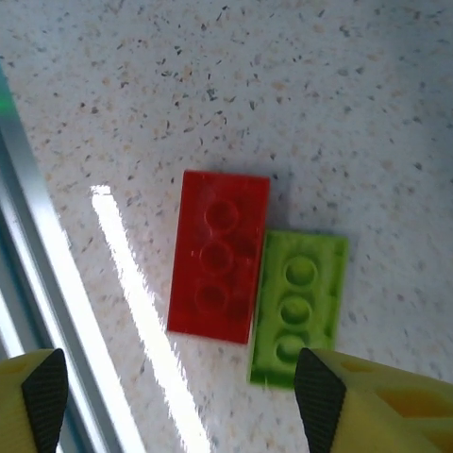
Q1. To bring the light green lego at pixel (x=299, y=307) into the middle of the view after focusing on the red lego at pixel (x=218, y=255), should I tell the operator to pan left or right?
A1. Right

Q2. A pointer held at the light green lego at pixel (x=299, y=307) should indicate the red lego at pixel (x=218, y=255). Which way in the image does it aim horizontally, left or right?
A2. Left

